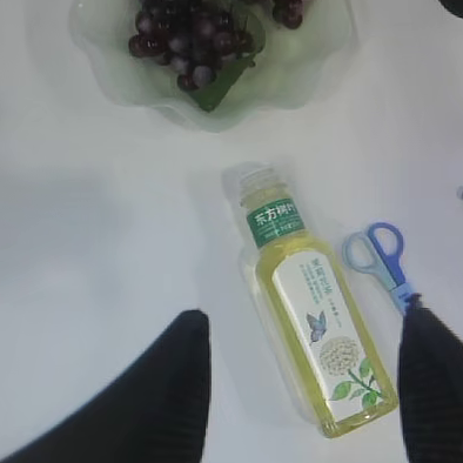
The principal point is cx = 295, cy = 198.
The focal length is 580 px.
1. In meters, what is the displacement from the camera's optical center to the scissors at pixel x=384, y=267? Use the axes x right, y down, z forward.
0.075, 0.058, 0.485
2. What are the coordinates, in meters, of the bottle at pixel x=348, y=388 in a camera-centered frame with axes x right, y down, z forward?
0.037, 0.132, 0.403
